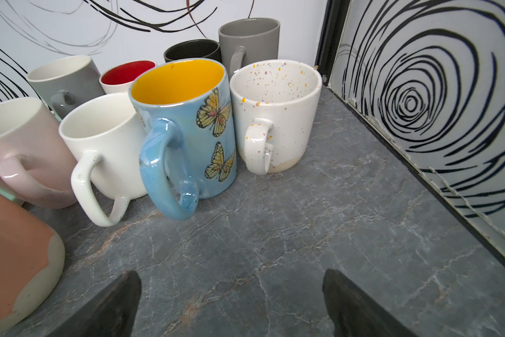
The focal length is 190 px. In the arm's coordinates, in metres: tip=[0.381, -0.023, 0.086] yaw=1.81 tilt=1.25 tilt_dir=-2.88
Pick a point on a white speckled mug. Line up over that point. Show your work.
White speckled mug: at (275, 118)
Going straight down, the gripper lands at: (240, 314)
Offset right in the image ≈ 0.038 m
Offset up in the image ≈ 0.118 m
Image right, in the arm's axes = (cos(yaw), sin(yaw)) = (cos(1.81), sin(1.81)) = (-0.237, 0.972)
Image up, in the arm's axes = (-sin(yaw), cos(yaw)) = (-0.972, -0.237)
Move = offset right × image right + offset up × image up = 0.038 × (-0.237, 0.972) + 0.118 × (-0.972, -0.237) = (-0.124, 0.009) m
Goal = tip + move = (0.381, -0.023) + (-0.124, 0.009) = (0.257, -0.014) m
Length of the move = √((-0.124)² + 0.009²) = 0.124 m
Already lined up (within 0.02 m)? 0.124 ≥ 0.02, so no
